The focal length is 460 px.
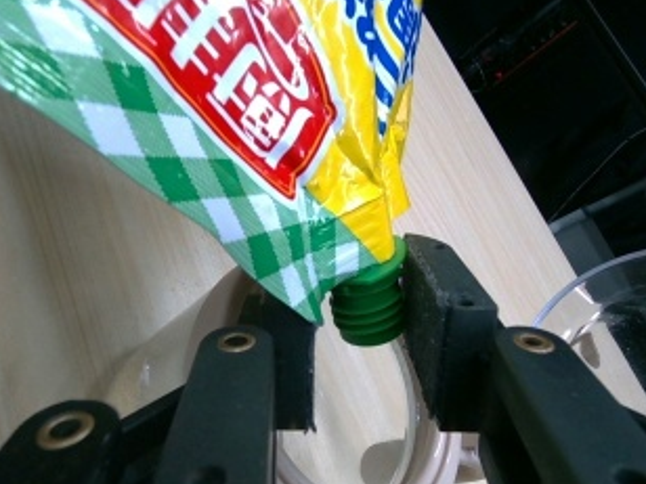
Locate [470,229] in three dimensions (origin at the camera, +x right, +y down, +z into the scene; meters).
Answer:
(0.131, -0.011, 0.404)

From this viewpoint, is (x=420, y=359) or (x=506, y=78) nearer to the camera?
(x=420, y=359)

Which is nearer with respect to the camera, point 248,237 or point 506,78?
point 248,237

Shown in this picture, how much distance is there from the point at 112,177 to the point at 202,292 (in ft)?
0.21

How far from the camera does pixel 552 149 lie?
6.144ft

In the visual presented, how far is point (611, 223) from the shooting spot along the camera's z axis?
1531 millimetres

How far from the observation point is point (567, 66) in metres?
1.67

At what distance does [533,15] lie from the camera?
1782mm

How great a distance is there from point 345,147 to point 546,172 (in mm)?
2041

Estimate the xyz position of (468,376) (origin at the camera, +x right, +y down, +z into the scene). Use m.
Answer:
(0.025, 0.023, 0.078)

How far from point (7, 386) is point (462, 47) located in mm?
1648

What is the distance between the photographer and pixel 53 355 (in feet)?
0.51

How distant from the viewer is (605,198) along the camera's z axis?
4.938 ft

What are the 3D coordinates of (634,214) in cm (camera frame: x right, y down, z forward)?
(116.8, -10.3, 170.4)

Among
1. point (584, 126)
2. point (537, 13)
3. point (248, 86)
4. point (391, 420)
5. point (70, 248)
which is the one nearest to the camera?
point (248, 86)

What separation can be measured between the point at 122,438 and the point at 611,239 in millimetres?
1967

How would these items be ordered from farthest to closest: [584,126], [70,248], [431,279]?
[584,126], [70,248], [431,279]

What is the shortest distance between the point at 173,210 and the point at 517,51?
199.6cm

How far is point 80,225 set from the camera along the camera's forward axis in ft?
0.60

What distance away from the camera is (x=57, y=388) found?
153 mm

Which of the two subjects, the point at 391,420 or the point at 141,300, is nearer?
the point at 141,300

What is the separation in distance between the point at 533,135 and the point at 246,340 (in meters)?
1.82

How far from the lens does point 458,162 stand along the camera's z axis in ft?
1.49
